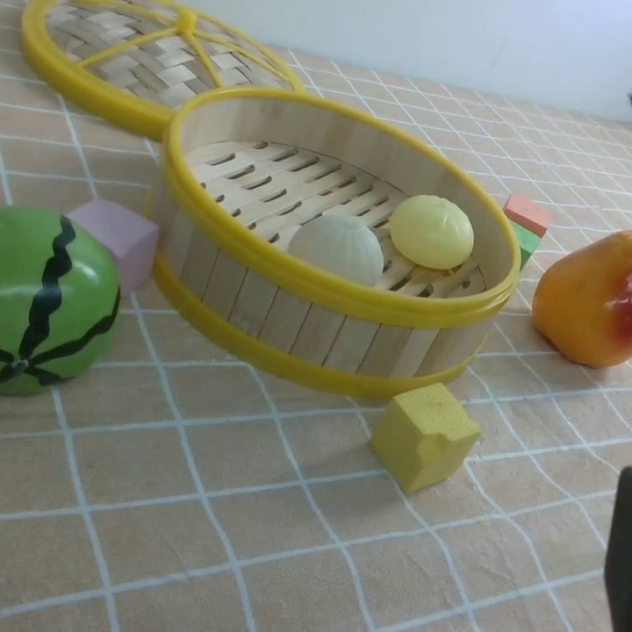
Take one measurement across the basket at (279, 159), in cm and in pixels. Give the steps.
True size: about 19.0 cm
Edge pixels: (162, 174), (491, 320)
Size in pixels = sqrt((491 - 162)^2 + (320 - 174)^2) = 360 px
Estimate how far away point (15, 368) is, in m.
0.303
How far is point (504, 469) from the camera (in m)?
0.422
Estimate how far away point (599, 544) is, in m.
0.404
